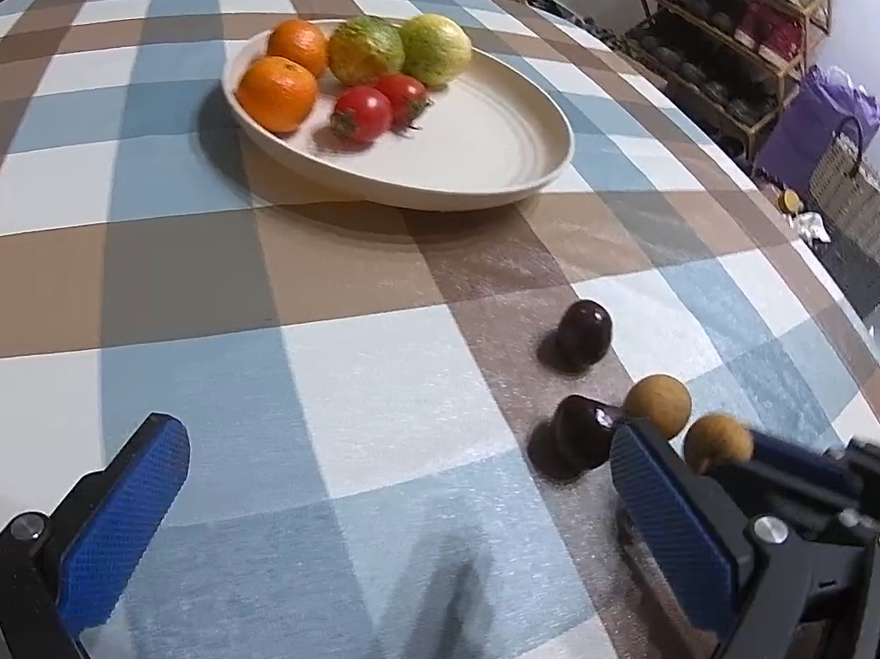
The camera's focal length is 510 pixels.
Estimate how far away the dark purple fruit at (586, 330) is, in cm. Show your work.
True size: about 2.5 cm
Opposite edges: (564, 359), (604, 309)
Size in the image = sqrt((604 - 564)^2 + (359 - 309)^2) = 64 px
Distance = focal length * true size / size in the image = 510 * 2.5 / 64 = 19.9 cm
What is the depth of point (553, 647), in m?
0.116
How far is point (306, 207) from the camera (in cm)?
22.3
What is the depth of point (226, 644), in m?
0.102
